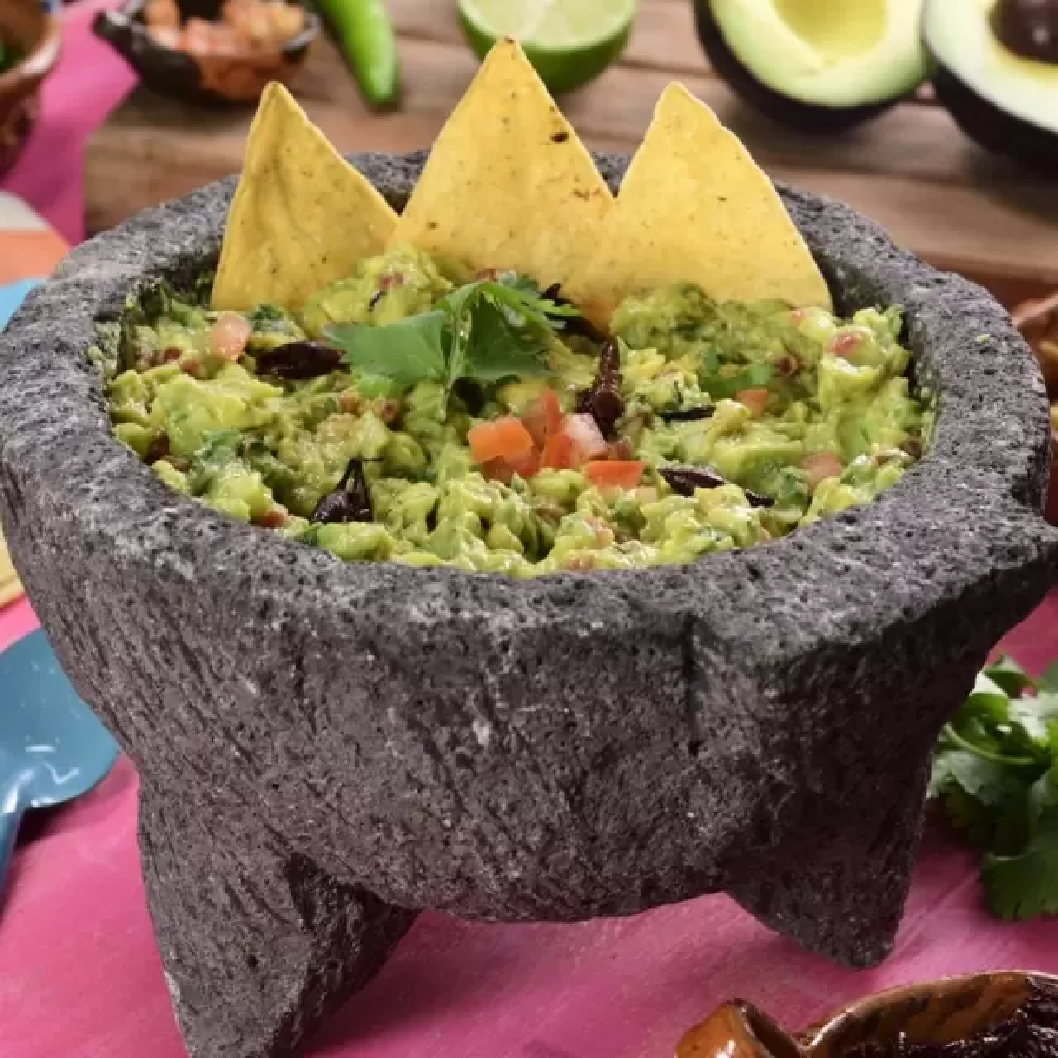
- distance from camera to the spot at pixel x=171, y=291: 47.6 cm
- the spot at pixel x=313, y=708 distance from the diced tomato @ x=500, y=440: 7.3 cm
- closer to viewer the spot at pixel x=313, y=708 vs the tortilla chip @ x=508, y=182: the spot at pixel x=313, y=708
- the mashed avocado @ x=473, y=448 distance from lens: 43.7 cm
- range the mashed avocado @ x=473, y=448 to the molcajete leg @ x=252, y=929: 9.5 cm
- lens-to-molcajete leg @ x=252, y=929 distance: 43.7 cm
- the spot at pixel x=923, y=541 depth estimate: 39.7 cm
